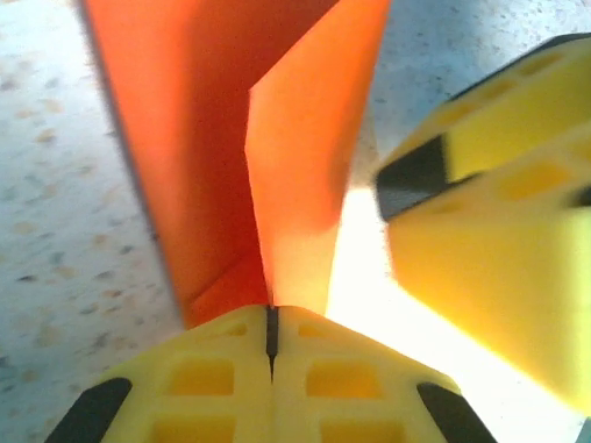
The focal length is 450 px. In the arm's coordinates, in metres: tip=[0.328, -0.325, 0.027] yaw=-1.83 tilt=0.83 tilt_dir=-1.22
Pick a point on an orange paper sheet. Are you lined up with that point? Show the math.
Orange paper sheet: at (237, 1)
Going straight down, the gripper lands at: (242, 316)
Offset right in the picture ~ -0.004 m
Offset up in the picture ~ 0.067 m
Picture right, in the arm's axes = (cos(yaw), sin(yaw)) = (cos(-1.83), sin(-1.83)) = (-0.256, -0.967)
Picture up, in the arm's axes = (-sin(yaw), cos(yaw)) = (0.967, -0.256)
Move = offset right * picture right + offset up * picture up = -0.004 * (-0.256, -0.967) + 0.067 * (0.967, -0.256) = (0.066, -0.013) m
New position = tip + move = (0.328, -0.325) + (0.066, -0.013) = (0.394, -0.338) m
Distance to move = sqrt(0.066**2 + (-0.013)**2) = 0.067 m
Lined up (within 0.02 m)? 0.067 >= 0.02, so no
